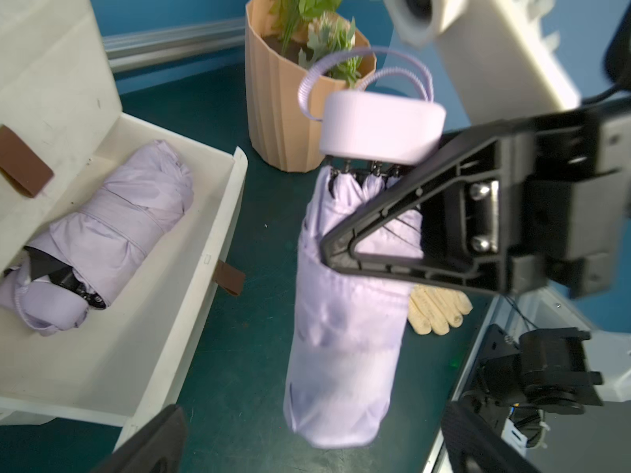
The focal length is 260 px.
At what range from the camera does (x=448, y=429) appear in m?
0.082

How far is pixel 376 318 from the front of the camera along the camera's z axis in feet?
0.428

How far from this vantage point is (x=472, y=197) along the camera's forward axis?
0.113m

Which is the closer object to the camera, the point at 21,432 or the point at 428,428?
the point at 21,432

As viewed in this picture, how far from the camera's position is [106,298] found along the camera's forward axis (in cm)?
20.5

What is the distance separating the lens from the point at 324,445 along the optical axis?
0.145 meters

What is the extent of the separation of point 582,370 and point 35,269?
0.522 metres

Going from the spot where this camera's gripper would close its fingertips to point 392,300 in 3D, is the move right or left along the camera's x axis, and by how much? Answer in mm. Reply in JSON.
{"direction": "right", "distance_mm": 39}

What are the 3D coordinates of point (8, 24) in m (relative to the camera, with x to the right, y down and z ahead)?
(-0.167, -0.109, 0.150)

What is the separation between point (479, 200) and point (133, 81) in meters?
0.555

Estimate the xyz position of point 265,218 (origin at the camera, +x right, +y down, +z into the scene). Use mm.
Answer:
(-79, -25, 421)

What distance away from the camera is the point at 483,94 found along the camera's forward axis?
128mm

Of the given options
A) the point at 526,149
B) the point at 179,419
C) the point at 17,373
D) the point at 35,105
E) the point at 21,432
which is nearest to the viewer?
the point at 179,419

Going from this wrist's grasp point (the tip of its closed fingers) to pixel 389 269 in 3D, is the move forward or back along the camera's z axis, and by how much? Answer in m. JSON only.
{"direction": "forward", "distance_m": 0.032}

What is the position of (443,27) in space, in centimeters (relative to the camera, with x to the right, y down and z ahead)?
(5.0, -7.7, 10.9)

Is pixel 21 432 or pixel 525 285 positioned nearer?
pixel 525 285

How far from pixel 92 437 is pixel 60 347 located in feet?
0.325

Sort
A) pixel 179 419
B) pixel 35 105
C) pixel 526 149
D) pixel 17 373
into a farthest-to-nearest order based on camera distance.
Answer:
pixel 17 373
pixel 35 105
pixel 526 149
pixel 179 419

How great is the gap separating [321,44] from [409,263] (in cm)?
37.8

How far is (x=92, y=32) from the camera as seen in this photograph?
208mm

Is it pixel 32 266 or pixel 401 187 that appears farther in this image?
pixel 32 266

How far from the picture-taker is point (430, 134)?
12.3cm

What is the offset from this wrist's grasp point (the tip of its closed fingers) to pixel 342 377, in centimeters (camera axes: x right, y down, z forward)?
(1.5, 1.5, 4.5)

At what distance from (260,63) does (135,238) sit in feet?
0.916

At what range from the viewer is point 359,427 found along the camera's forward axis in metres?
0.144

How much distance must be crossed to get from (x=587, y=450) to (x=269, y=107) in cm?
71.0

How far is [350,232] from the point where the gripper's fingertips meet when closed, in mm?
67
